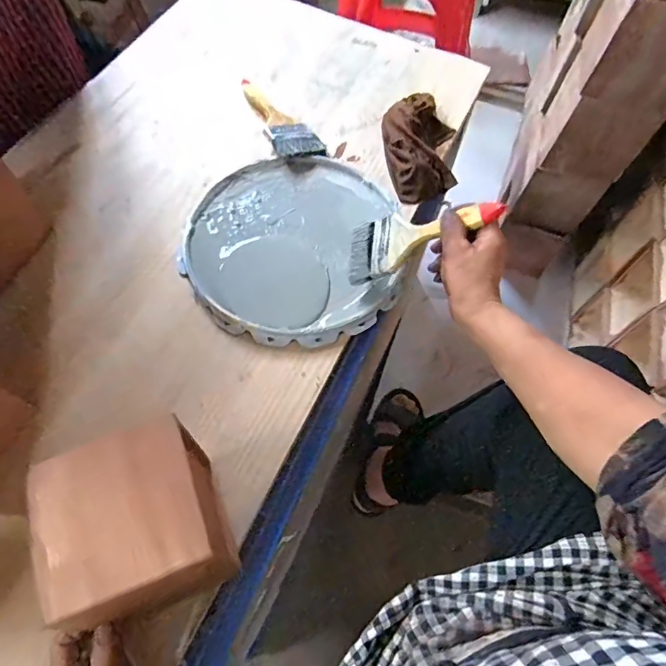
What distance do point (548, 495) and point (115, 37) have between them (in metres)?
1.56

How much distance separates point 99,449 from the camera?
1.188ft

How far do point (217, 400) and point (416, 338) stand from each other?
18.43 inches

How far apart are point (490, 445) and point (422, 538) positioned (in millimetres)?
184

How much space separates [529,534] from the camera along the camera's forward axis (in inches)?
25.28

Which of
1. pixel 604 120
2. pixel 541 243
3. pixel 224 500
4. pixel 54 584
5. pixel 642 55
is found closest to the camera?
pixel 54 584

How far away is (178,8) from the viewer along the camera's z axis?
0.87 m

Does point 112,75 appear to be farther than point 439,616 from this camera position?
Yes

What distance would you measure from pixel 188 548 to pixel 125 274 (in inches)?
15.41

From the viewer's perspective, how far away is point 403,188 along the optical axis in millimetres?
677

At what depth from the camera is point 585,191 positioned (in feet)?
2.65

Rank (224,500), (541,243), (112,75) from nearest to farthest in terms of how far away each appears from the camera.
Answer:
(224,500) < (112,75) < (541,243)

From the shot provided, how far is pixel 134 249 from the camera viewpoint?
24.25 inches

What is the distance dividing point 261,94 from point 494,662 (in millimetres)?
786

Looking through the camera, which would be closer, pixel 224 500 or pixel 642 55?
pixel 224 500

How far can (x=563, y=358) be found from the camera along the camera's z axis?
387 millimetres

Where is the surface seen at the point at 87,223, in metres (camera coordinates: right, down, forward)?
(-0.330, -0.145, 0.622)

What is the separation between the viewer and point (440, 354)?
88.0 cm

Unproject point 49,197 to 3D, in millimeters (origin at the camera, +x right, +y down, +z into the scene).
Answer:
(-384, -182, 629)

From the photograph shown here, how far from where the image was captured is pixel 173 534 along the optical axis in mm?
336

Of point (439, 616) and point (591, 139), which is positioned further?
point (591, 139)

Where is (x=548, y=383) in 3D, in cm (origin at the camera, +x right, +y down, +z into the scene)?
(18.3, 4.4, 38.5)

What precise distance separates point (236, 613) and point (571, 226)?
84.0 centimetres
